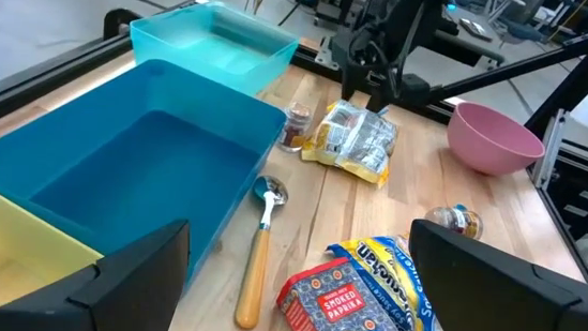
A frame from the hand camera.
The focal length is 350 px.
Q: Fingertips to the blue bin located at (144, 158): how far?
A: 32.4 cm
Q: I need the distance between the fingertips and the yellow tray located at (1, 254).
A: 27.7 cm
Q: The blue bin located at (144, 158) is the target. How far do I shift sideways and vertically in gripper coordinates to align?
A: left 15.6 cm; down 6.2 cm
